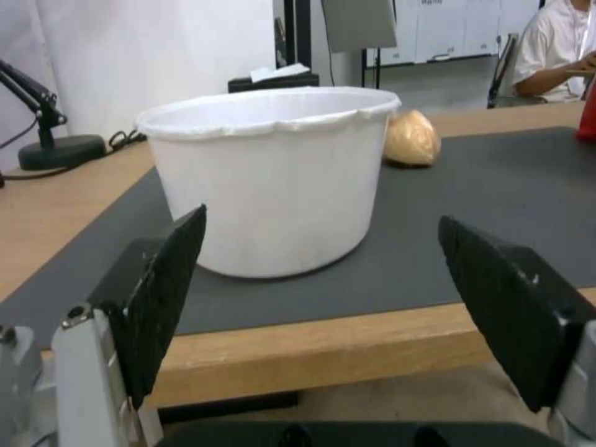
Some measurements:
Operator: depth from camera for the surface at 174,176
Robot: Its depth is about 21.7cm.
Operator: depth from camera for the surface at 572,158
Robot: Its depth is about 45.2cm.
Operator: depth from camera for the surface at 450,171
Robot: Its depth is about 42.4cm.
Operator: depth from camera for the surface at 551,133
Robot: Its depth is about 57.1cm.
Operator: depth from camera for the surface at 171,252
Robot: Its depth is about 10.0cm.
